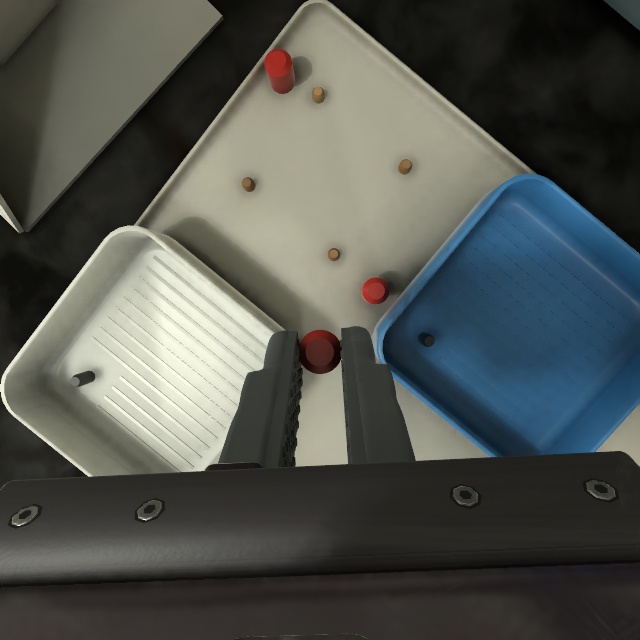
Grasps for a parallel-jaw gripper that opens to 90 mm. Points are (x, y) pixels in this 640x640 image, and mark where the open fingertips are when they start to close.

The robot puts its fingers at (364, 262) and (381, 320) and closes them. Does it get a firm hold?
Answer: Yes

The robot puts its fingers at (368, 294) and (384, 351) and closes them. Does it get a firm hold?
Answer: No

